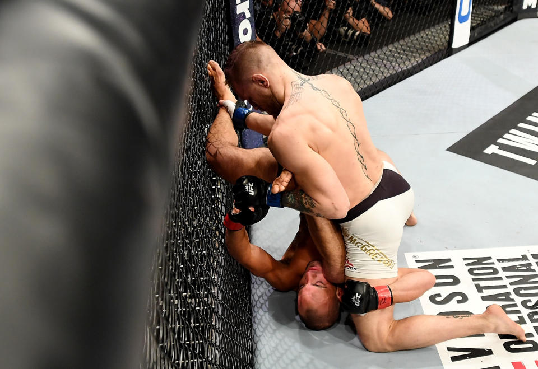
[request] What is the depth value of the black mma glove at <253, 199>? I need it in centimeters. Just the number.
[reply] 237.5
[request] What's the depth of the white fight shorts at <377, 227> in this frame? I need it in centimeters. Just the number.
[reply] 242.8
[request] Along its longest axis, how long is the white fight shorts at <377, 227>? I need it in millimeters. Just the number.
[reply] 374
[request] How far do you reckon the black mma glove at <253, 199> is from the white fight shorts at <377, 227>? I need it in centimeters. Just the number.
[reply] 41.1
